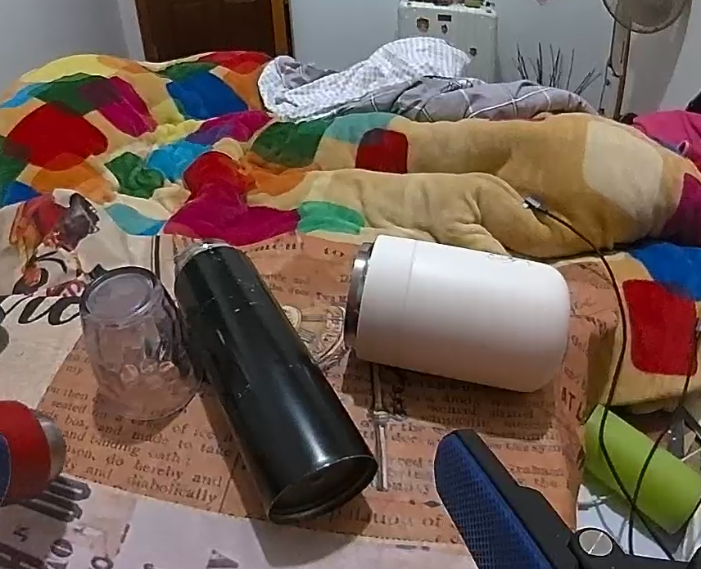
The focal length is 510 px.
<question>Along the viewing direction, how far away is the spot at (426, 69), in cm?</question>
<answer>Approximately 88.5 cm</answer>
<question>Please determine how far apart the spot at (426, 69) and the spot at (604, 33) are. Answer in cm.</question>
<answer>Approximately 150.2 cm</answer>
<question>How far does the camera sit from the spot at (114, 114), in cm?</question>
<answer>Approximately 79.4 cm</answer>
<question>Out of the spot at (386, 87) and the spot at (603, 304), which one is the farther away?</question>
<answer>The spot at (386, 87)</answer>
